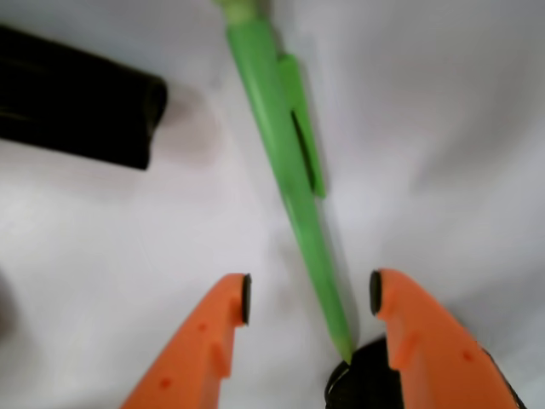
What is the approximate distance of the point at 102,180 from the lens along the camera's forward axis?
68mm

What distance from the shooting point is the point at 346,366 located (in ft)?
0.435

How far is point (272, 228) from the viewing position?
0.085 m

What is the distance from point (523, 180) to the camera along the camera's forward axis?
0.090 metres

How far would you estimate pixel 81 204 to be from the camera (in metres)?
0.071

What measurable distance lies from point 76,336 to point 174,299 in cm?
3.6

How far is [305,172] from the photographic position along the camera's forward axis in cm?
7.2

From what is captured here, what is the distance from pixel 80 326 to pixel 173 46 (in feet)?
0.298

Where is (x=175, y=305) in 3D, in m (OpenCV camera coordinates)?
(-0.035, 0.032, 0.096)

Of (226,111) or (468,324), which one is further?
(468,324)

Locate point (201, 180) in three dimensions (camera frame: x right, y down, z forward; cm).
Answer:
(-2.0, -0.7, 7.3)

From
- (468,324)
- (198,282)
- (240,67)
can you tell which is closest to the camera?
(240,67)

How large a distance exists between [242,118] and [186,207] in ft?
0.091

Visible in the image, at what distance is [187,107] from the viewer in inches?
2.47

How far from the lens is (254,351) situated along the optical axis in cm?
11.9

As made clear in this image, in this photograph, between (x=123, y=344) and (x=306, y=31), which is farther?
(x=123, y=344)

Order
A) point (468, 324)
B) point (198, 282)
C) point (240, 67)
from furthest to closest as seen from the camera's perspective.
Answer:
1. point (468, 324)
2. point (198, 282)
3. point (240, 67)

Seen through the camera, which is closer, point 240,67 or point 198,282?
point 240,67

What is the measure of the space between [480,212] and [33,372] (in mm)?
166

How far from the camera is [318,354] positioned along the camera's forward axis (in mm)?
129

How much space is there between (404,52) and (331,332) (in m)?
0.098

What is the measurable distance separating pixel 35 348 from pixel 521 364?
258 millimetres

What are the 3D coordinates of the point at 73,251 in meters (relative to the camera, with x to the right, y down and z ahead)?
(-0.056, 0.011, 0.078)
